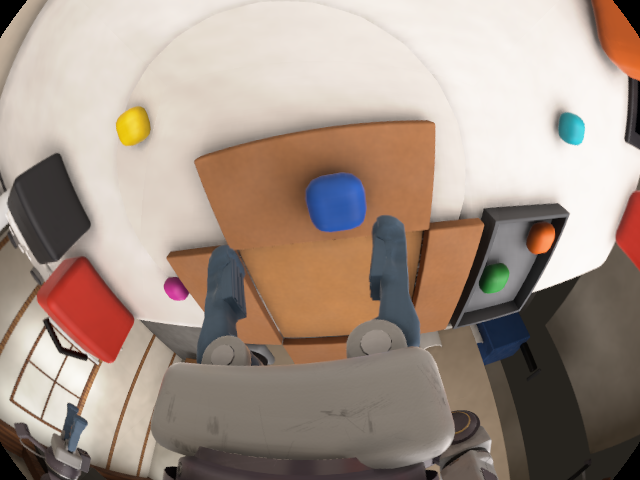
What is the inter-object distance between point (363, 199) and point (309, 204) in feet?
0.114

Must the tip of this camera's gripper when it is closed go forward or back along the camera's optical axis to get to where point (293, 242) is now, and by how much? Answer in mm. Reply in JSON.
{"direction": "forward", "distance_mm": 70}

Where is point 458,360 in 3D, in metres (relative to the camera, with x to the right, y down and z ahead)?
(1.318, 1.147, 1.681)

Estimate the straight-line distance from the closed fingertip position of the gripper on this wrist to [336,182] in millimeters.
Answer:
45

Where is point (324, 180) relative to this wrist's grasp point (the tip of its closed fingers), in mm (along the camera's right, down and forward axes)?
(12, -41, 17)

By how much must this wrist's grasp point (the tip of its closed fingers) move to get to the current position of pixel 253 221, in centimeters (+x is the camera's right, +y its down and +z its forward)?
(-4.6, -1.9, 5.9)

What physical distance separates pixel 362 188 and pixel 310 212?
37 millimetres

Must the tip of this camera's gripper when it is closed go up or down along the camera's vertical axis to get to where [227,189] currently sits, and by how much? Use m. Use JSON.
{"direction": "up", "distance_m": 0.043}

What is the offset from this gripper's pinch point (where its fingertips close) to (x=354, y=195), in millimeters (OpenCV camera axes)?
(30, -31, 14)

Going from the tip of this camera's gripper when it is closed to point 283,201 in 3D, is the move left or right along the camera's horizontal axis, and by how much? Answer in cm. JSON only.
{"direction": "left", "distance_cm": 1.9}

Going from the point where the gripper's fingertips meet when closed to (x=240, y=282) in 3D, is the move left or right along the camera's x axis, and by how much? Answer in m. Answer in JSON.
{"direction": "left", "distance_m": 0.032}

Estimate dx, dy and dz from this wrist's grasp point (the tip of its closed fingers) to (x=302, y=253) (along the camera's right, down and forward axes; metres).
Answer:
(-0.008, 0.010, 0.094)

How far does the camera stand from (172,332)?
7.877 feet

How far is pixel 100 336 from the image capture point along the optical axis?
253mm

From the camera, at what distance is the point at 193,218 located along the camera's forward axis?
20.0 centimetres

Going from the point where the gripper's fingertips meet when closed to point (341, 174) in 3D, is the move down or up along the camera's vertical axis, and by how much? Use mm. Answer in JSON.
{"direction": "up", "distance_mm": 45}

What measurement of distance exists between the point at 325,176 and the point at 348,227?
0.121 ft

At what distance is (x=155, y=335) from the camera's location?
8.407 feet

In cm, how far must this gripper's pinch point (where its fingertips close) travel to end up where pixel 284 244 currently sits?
7.5

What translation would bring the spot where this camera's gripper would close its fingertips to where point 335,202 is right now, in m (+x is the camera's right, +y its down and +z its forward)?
(0.018, -0.026, 0.015)
